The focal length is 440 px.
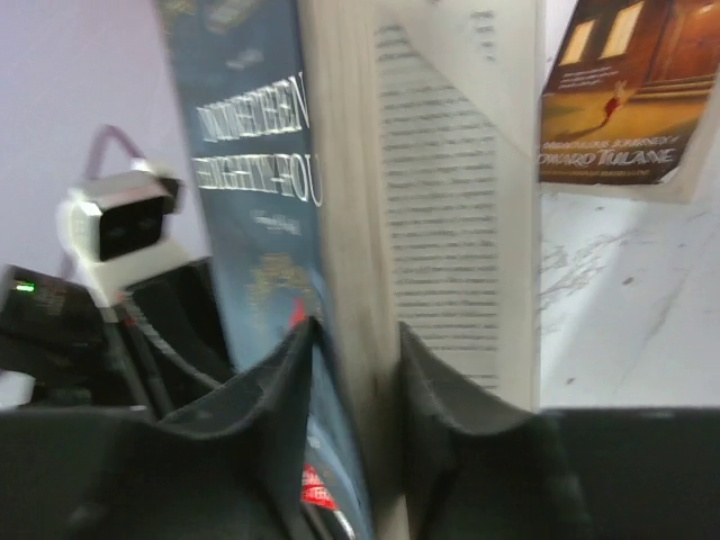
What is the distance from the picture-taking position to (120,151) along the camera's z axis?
63.4 cm

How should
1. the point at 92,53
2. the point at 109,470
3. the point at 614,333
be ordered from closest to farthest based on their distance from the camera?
the point at 109,470
the point at 614,333
the point at 92,53

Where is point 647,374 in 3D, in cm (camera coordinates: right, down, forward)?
(18.2, 6.5, 27.4)

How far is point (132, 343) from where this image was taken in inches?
9.26

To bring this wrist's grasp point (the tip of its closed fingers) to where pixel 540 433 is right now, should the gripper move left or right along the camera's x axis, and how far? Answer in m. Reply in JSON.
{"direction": "right", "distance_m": 0.016}

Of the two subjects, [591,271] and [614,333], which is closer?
[614,333]

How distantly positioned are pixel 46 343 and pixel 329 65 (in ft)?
0.89

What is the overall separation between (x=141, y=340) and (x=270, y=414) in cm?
18.3

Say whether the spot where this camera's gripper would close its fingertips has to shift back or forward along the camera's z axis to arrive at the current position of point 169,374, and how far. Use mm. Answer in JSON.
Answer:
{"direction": "forward", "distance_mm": 83}

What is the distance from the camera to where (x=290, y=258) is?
14.6 centimetres

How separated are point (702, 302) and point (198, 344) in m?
0.30

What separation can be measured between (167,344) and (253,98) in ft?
0.49

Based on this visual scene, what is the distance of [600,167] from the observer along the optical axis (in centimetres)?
31.1

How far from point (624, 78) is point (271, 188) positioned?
30.3 centimetres

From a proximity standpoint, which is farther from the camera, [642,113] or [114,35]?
[114,35]

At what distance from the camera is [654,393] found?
269mm

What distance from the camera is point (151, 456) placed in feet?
0.12

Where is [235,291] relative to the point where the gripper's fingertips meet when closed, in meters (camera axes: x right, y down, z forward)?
(-0.051, -0.012, 0.042)

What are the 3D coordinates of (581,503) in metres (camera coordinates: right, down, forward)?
(0.016, 0.016, 0.031)

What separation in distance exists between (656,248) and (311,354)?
275mm

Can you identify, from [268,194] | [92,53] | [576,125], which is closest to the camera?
[268,194]

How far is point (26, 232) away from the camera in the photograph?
0.61m

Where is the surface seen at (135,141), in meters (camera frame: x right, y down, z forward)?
(-0.326, -0.191, 0.640)

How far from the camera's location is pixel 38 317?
26.6cm

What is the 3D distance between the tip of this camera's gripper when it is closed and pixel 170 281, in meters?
0.15

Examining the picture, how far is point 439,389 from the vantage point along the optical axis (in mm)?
87

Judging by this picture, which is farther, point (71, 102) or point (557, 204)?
point (71, 102)
